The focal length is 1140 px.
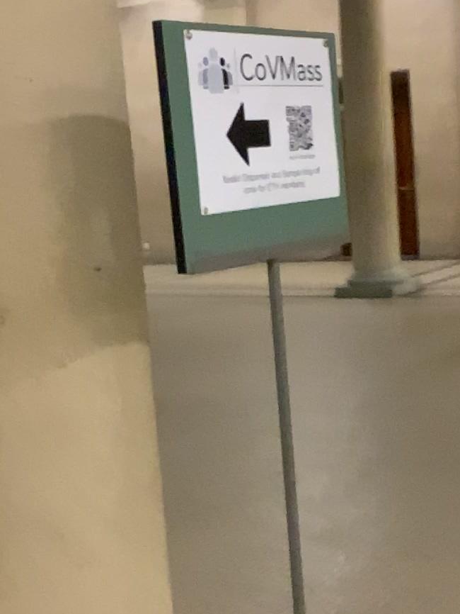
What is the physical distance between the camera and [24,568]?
6.88 ft

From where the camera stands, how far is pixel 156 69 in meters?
1.79

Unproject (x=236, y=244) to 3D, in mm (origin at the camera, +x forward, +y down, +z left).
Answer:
(1937, -106, -11)

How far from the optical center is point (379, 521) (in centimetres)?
473

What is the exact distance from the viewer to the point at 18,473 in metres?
2.08

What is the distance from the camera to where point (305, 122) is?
206 centimetres

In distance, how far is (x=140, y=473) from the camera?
2233 mm

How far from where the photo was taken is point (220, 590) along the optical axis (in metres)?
4.23

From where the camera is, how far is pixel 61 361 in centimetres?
208

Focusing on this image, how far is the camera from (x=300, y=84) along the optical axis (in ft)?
6.75
